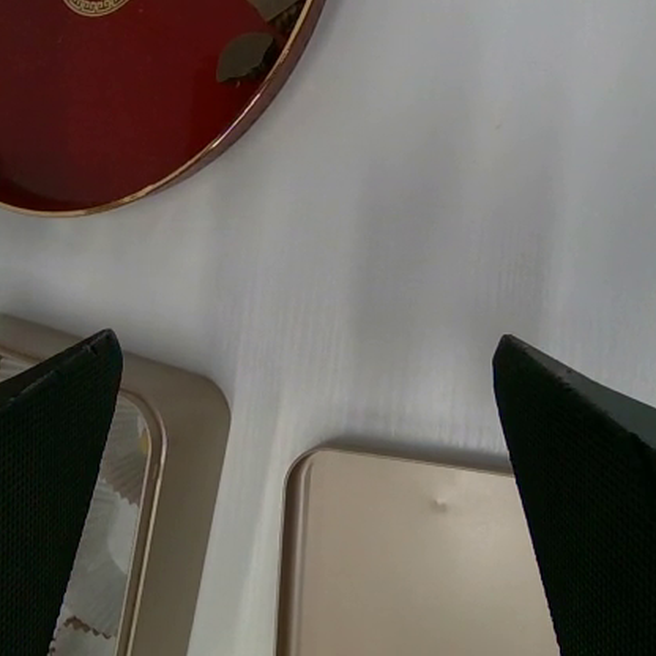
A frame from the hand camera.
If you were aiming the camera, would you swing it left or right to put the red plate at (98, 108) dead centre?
left
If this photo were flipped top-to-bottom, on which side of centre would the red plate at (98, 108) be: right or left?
left
